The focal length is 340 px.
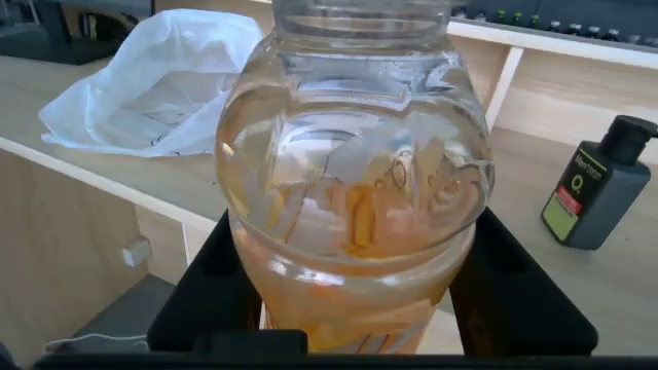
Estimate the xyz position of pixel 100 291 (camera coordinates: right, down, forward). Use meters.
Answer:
(-0.782, 0.365, 1.159)

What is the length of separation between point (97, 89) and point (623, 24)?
3.157 feet

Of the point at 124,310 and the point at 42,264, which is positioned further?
the point at 124,310

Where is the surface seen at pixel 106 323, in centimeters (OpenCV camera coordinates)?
(-76.6, 47.8, 116.7)

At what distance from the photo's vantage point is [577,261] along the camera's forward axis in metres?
0.337

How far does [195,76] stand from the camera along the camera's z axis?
612 millimetres

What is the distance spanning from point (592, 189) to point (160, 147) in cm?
45.3

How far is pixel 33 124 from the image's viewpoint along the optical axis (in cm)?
44.5

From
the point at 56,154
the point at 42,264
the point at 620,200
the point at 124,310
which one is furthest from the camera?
the point at 124,310

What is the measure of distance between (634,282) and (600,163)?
0.385 feet

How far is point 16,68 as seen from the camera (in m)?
0.629

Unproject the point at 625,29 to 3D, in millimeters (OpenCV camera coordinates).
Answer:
(611, -321, 696)

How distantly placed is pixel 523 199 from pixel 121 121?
532mm

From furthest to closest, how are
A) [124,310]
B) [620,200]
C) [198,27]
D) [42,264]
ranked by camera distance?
[124,310], [42,264], [198,27], [620,200]

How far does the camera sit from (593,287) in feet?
1.014

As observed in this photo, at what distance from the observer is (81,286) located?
109.2cm

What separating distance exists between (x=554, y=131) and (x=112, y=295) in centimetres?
141.3

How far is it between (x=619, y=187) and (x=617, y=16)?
60.9 centimetres

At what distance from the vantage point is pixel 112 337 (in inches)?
44.49

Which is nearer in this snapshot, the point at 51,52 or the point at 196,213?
the point at 196,213

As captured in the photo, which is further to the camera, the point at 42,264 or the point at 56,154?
the point at 42,264

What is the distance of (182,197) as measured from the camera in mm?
346

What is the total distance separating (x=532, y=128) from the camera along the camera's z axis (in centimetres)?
60.0
